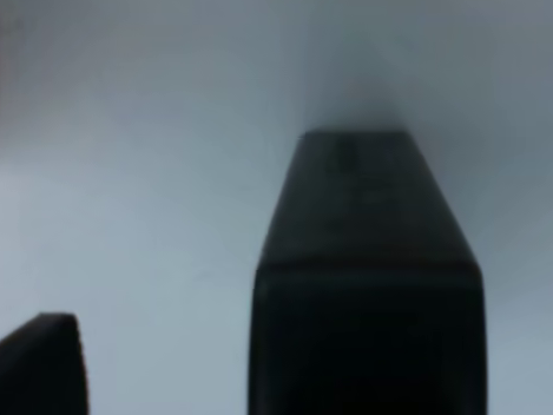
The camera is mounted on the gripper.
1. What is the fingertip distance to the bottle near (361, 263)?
About 0.024 meters
